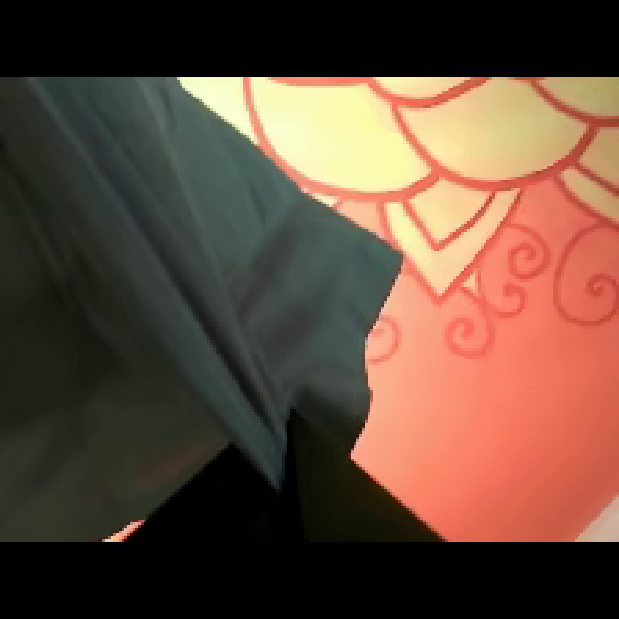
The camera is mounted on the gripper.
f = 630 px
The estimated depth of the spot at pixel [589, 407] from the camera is 359 mm.
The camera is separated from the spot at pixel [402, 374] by 344 mm.
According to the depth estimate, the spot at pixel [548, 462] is 359 mm from the camera.
